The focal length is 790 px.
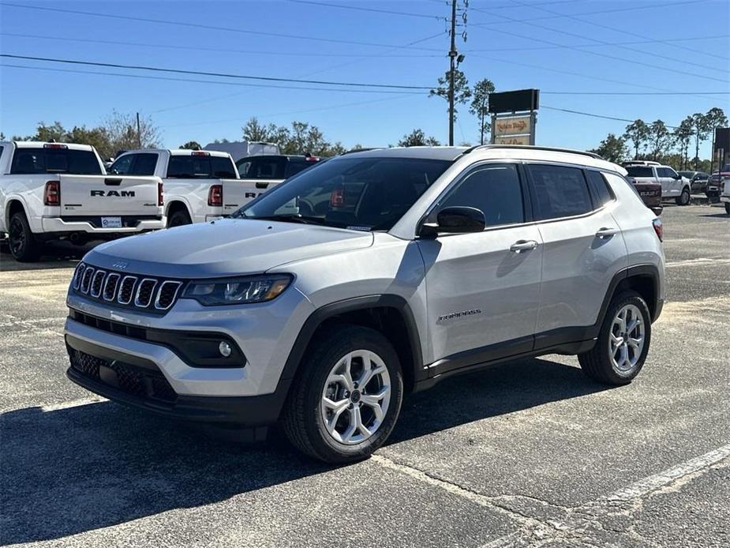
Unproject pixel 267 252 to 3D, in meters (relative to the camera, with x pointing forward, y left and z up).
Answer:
(4.22, 0.52, 0.12)

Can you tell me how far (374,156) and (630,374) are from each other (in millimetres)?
2726

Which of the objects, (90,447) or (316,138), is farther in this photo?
(316,138)

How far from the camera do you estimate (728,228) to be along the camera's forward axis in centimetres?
2506

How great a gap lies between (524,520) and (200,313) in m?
1.87

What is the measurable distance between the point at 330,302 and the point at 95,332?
134cm

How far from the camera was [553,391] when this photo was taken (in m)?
6.15

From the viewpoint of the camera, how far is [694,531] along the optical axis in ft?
12.1

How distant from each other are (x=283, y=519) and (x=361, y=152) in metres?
3.03

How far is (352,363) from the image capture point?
445 centimetres

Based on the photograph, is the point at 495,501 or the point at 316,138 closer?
the point at 495,501

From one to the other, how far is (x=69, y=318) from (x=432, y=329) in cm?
217

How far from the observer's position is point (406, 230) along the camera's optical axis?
475 cm

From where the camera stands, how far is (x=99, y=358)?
438 centimetres

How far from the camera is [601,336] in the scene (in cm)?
604

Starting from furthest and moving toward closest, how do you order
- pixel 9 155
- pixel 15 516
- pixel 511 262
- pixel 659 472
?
pixel 9 155
pixel 511 262
pixel 659 472
pixel 15 516

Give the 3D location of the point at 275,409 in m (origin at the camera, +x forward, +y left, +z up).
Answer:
(4.08, 0.46, -0.70)

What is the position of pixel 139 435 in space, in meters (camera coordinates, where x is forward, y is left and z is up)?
(4.84, 1.38, -0.99)

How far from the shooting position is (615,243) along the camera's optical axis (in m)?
6.06

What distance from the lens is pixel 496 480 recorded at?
4258mm

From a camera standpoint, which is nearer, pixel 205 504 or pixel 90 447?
pixel 205 504

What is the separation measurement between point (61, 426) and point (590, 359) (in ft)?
12.7

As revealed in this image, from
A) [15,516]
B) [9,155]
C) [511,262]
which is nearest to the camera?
[15,516]
